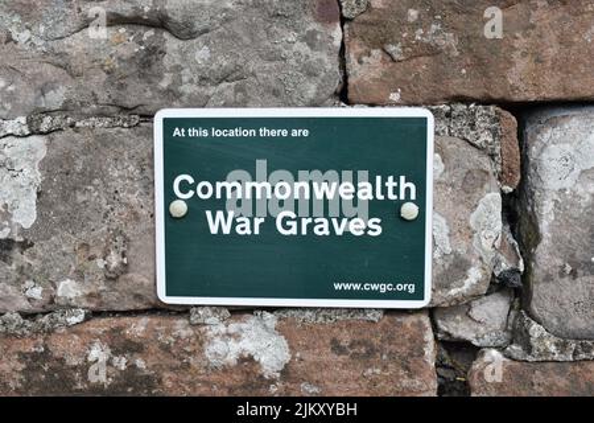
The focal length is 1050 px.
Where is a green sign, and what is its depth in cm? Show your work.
Location: (295, 206)
Edges: (157, 204), (429, 209)
Size in pixels = √((429 - 157)² + (209 - 204)²) = 272 px
True size ≈ 28.6 cm
Distance = focal length × true size / size in pixels = 1050 × 28.6 / 272 = 110.4 cm
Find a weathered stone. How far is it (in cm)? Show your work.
Location: (463, 222)
Edges: (462, 302), (463, 140)
Size in pixels = √((463 - 462)² + (302 - 140)²) = 162 px
True size ≈ 16.9 cm
Distance = focal length × true size / size in pixels = 1050 × 16.9 / 162 = 109.5 cm
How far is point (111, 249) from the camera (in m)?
1.13
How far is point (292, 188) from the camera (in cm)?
109.8
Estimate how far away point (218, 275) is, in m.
1.12
